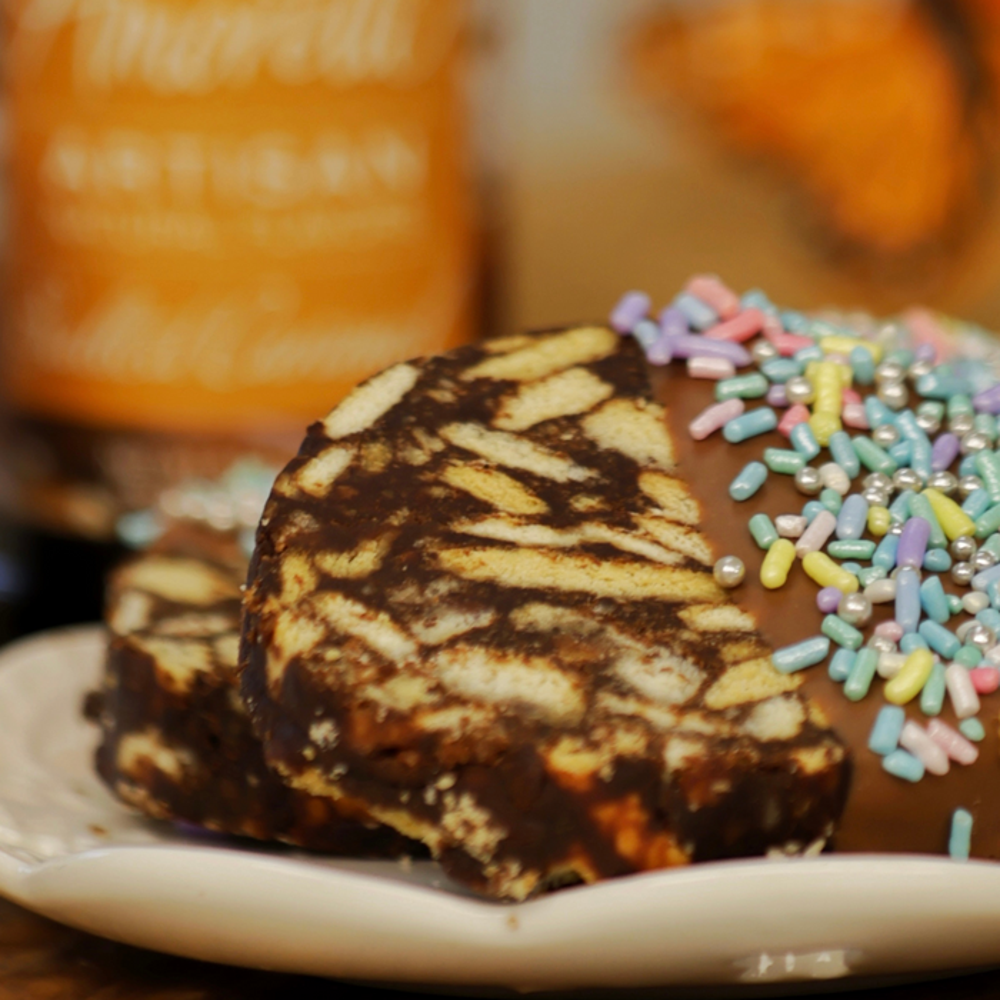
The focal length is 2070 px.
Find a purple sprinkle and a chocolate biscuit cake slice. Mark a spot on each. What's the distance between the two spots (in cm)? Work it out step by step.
Purple sprinkle: pixel (709, 349), depth ≈ 26.0 cm
Chocolate biscuit cake slice: pixel (525, 627), depth ≈ 22.7 cm
Difference in the image plane ≈ 4.0 cm
Depth difference = 26.0 − 22.7 = 3.3 cm
Distance = √(difference in the image plane² + depth difference²) = √(4.0² + 3.3²) = 5.2 cm
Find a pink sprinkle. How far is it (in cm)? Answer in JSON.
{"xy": [737, 326], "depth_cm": 26.6}
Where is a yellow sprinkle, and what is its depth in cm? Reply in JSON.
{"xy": [829, 573], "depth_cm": 23.6}
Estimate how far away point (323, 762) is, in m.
0.220
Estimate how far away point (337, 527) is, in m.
0.233
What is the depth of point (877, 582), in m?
0.235
